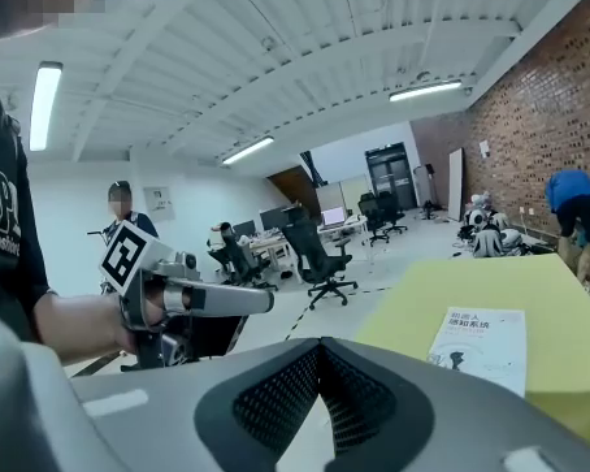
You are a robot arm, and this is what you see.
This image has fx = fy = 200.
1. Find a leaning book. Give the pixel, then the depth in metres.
I don't see the leaning book anywhere in the frame.
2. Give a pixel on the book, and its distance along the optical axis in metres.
column 487, row 346, 0.23 m
